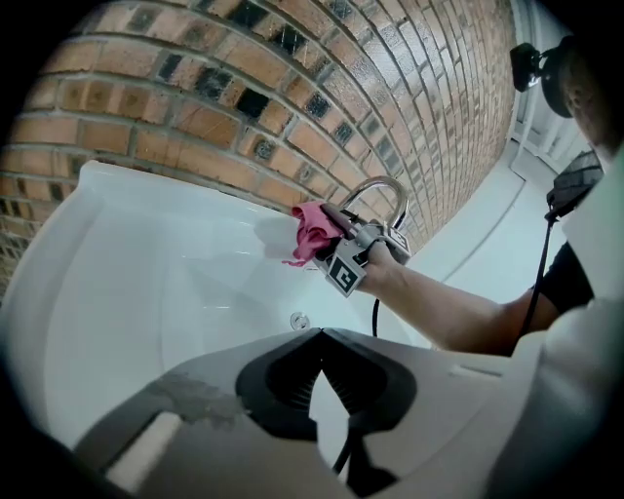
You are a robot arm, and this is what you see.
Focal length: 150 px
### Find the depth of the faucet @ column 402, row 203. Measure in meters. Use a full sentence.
The distance from the camera to the faucet @ column 402, row 203 is 0.222 m.

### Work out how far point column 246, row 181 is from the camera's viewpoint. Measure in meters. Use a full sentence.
Point column 246, row 181 lies at roughly 0.262 m from the camera.

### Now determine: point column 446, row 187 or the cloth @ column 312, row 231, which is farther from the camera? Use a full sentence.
For point column 446, row 187 versus the cloth @ column 312, row 231, the deeper object is point column 446, row 187.

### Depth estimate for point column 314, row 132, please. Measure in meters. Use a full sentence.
Relative to the camera, point column 314, row 132 sits at a depth of 0.239 m.

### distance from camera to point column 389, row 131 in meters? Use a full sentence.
The estimated depth of point column 389, row 131 from the camera is 0.285 m.

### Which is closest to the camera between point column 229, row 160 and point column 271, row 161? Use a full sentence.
Of point column 229, row 160 and point column 271, row 161, nearest the camera position is point column 229, row 160.

